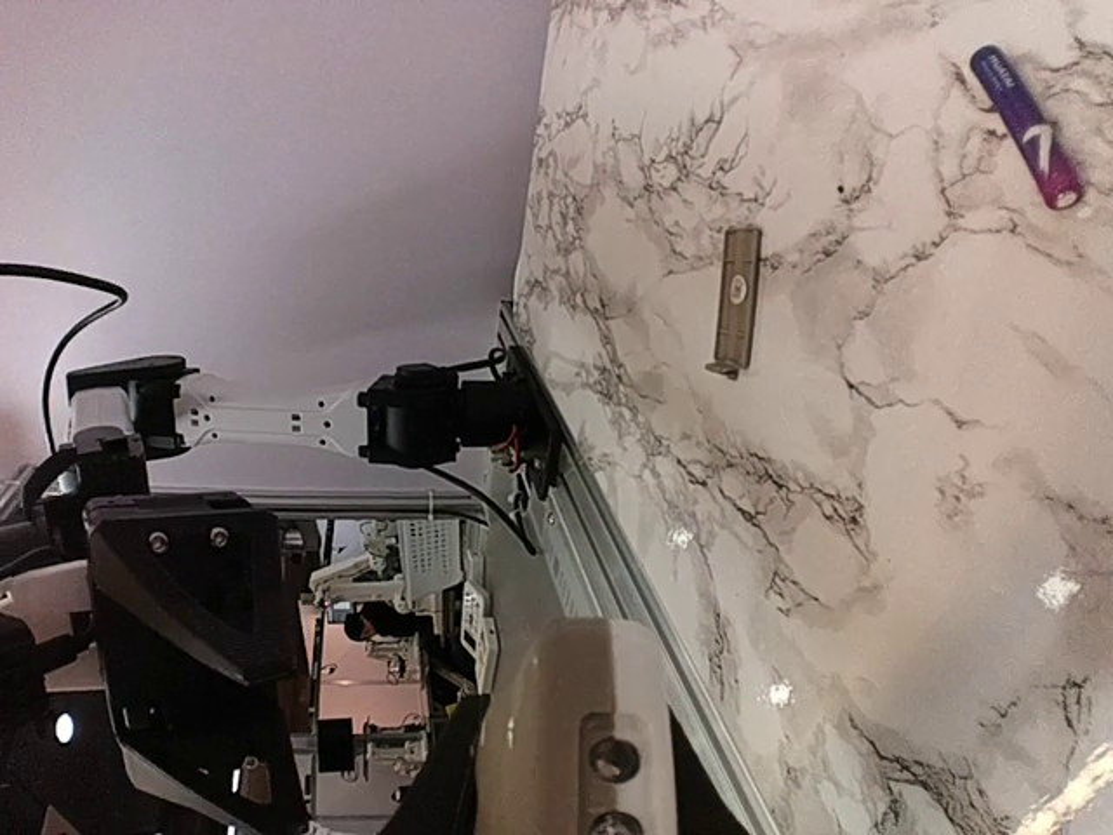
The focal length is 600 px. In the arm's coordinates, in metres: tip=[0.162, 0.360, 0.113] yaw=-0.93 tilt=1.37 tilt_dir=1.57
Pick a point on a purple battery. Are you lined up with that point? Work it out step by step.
Purple battery: pixel (1033, 146)
Spot straight below the gripper: (958, 629)
Offset right in the picture ≈ 0.047 m
Offset up in the picture ≈ 0.105 m
Picture right, in the arm's axes = (cos(yaw), sin(yaw)) = (cos(-0.93), sin(-0.93)) = (0.598, -0.802)
Picture up, in the arm's axes = (-sin(yaw), cos(yaw)) = (0.802, 0.598)
Move = offset right × picture right + offset up × picture up = 0.047 × (0.598, -0.802) + 0.105 × (0.802, 0.598) = (0.112, 0.025) m
New position = tip + move = (0.162, 0.360) + (0.112, 0.025) = (0.274, 0.385) m
Length of the move = √(0.112² + 0.025²) = 0.115 m
Lined up (within 0.02 m)? 0.115 ≥ 0.02, so no
